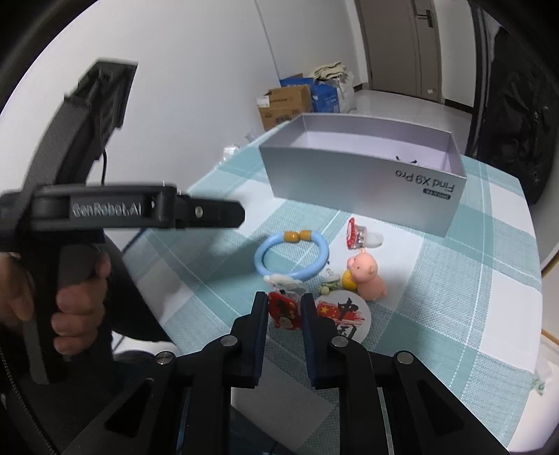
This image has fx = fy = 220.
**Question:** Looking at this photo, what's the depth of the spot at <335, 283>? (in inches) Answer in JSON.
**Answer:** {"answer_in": 5.6}

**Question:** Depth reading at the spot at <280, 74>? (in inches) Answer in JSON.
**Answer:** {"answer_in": 41.7}

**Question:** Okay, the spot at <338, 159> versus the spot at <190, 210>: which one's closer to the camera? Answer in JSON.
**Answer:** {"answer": "spot at <190, 210>"}

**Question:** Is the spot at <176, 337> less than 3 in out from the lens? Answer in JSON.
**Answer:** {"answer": false}

